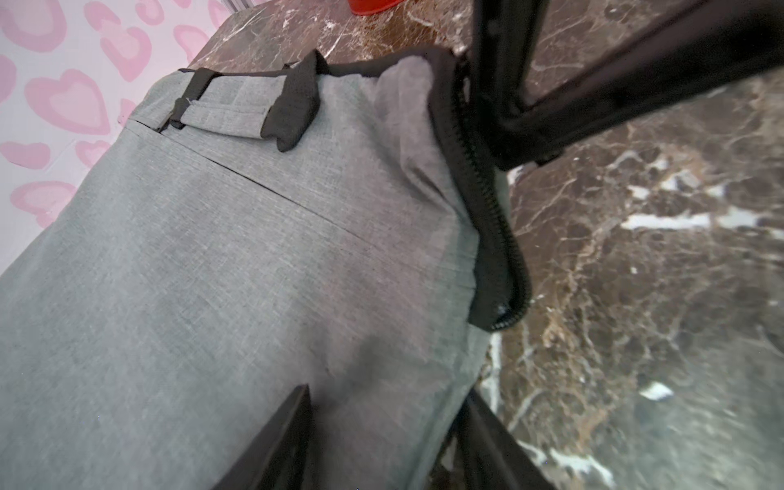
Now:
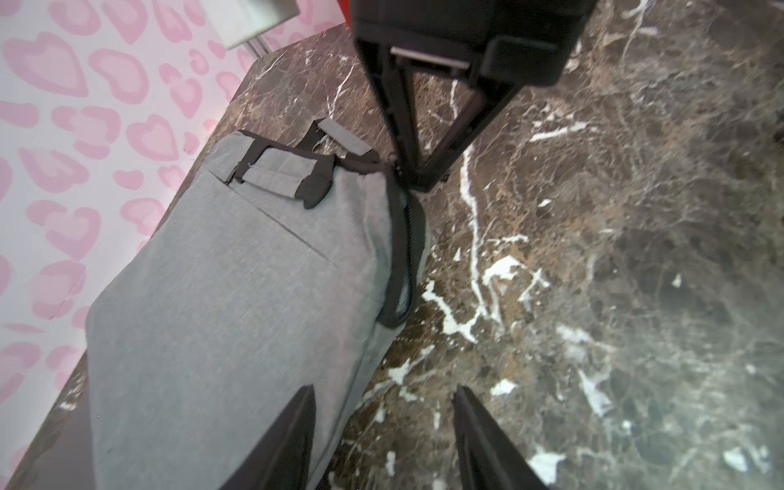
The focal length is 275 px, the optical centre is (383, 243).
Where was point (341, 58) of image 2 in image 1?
[327, 25]
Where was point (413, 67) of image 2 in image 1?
moved
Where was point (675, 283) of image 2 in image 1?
out of view
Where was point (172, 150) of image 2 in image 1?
[100, 120]
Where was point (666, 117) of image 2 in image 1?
out of view
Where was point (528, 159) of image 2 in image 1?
[613, 265]
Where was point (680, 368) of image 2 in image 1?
out of view
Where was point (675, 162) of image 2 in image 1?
out of view
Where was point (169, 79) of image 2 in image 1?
[100, 23]
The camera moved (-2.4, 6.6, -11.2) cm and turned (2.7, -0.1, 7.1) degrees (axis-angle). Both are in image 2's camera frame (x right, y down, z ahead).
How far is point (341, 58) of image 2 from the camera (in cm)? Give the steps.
Match in image 1: (327, 25)
Lens distortion: small, but non-square pixels can throw off triangulation
Depth ≈ 42.6 cm
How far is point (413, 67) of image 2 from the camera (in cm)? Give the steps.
Match in image 1: it moved, so can't triangulate
Depth ≈ 10.6 cm
